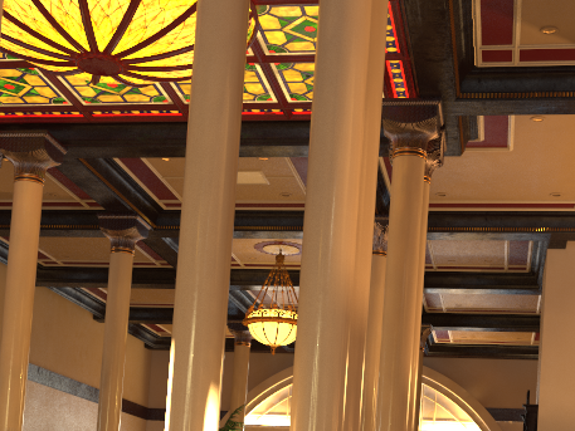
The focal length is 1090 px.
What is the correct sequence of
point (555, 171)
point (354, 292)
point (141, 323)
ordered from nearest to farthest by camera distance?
point (354, 292)
point (555, 171)
point (141, 323)

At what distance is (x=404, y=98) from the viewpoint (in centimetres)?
1222

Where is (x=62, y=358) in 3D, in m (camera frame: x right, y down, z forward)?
(-4.94, 3.12, 24.13)

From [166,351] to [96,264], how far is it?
341 inches

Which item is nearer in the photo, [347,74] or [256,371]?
[347,74]

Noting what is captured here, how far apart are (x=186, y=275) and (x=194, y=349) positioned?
19.4 inches

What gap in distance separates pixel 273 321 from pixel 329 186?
39.2 ft

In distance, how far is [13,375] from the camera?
1326cm

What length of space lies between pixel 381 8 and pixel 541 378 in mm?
10055

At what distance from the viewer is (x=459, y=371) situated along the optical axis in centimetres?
2841

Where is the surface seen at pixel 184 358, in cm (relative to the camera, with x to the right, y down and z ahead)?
(-66, 91, 704)

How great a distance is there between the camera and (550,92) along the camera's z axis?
12.0 meters

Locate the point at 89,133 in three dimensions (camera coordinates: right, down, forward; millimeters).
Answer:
(-2493, -972, 14362)

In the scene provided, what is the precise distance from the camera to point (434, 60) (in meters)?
11.3

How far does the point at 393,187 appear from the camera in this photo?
12194 millimetres

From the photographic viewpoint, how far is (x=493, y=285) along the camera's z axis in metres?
20.5

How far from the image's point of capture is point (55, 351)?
78.1 feet

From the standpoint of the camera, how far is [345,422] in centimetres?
756

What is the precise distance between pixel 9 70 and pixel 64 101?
0.91 m

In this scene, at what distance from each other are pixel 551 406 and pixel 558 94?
655cm

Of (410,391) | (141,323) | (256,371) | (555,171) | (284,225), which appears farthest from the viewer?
(256,371)

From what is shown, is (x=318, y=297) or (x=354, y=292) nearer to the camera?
(x=318, y=297)

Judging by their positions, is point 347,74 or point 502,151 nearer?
point 347,74
